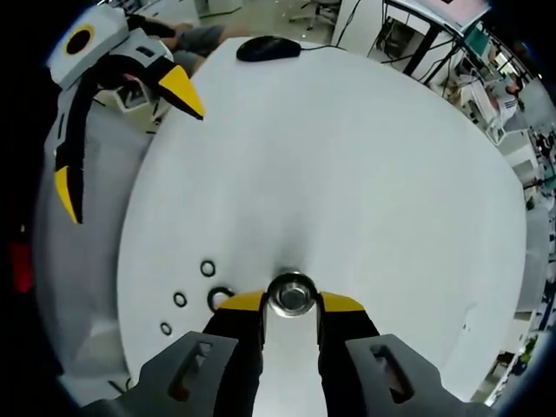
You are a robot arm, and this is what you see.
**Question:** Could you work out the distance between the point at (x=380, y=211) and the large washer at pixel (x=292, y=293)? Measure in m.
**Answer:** 0.136 metres

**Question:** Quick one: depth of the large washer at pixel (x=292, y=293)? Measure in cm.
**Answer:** 11.5 centimetres

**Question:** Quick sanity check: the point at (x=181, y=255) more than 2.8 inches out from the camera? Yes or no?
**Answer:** yes

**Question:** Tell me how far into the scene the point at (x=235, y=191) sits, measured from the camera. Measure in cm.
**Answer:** 18.6 centimetres

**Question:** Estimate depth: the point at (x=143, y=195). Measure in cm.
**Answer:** 18.3 centimetres

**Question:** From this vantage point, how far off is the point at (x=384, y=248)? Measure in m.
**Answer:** 0.180 metres

